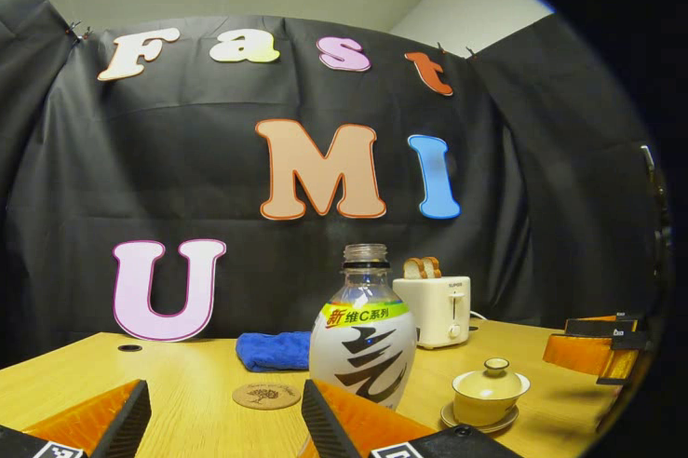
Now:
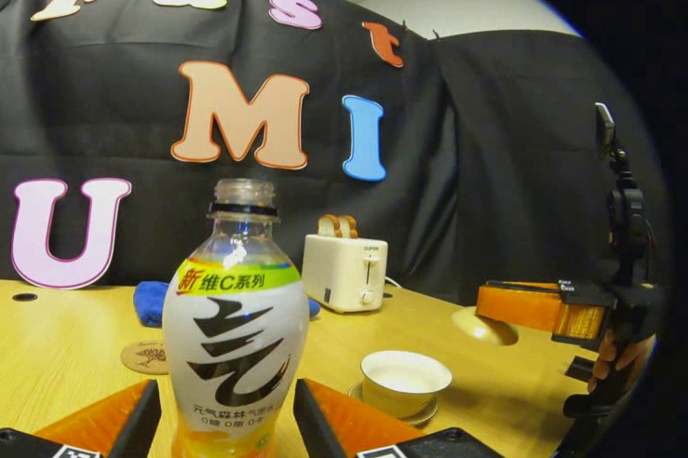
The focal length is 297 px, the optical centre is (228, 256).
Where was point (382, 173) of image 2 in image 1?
[456, 210]
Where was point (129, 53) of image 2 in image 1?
[205, 115]
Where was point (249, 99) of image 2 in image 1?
[324, 152]
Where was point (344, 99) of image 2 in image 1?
[410, 139]
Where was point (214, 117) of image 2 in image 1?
[295, 175]
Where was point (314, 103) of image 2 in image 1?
[383, 149]
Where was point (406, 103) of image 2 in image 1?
[465, 133]
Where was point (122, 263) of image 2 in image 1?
[221, 317]
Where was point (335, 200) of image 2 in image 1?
[417, 242]
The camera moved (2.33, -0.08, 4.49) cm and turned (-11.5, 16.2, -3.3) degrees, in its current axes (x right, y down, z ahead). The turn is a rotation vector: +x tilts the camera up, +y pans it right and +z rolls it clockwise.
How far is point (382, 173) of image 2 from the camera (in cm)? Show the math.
Match in image 1: (456, 210)
Lens distortion: too large to triangulate
Depth: about 78.8 cm
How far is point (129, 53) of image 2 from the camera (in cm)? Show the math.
Match in image 1: (205, 115)
Lens distortion: too large to triangulate
Depth: about 55.0 cm
